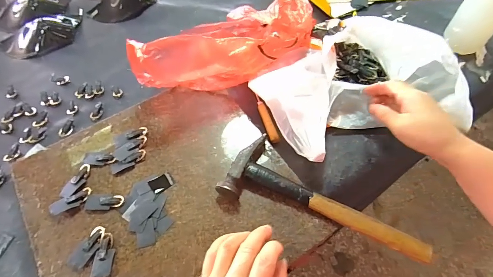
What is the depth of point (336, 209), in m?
0.303
